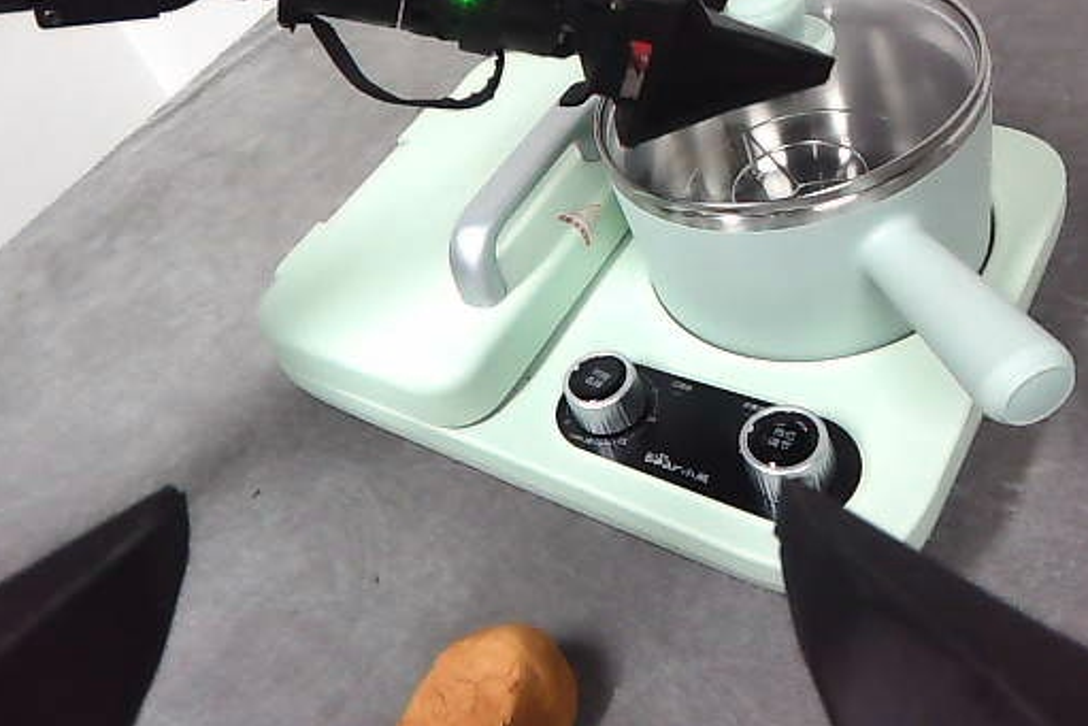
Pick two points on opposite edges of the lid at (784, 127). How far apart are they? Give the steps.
True span ~ 13.9 cm
Endpoints: (660, 213), (962, 5)
Span in the image = sqrt((962 - 660)**2 + (213 - 5)**2) = 367 px
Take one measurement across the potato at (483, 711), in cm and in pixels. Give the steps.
True span ~ 6.8 cm
Endpoints: (405, 711), (575, 711)
Span in the image = 575 - 405 = 170 px
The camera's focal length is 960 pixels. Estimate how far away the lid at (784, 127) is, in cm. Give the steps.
Depth = focal length * true span / span in the image = 960 * 13.9 / 367 = 36.4 cm
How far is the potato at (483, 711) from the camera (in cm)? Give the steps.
Depth = focal length * true span / span in the image = 960 * 6.8 / 170 = 38.4 cm
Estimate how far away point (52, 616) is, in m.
0.090
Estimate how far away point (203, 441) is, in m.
0.600
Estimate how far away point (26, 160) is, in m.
1.511
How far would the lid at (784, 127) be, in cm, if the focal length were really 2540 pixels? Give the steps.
Depth = focal length * true span / span in the image = 2540 * 13.9 / 367 = 96.2 cm
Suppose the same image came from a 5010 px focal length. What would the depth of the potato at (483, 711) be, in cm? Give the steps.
Depth = focal length * true span / span in the image = 5010 * 6.8 / 170 = 200.4 cm
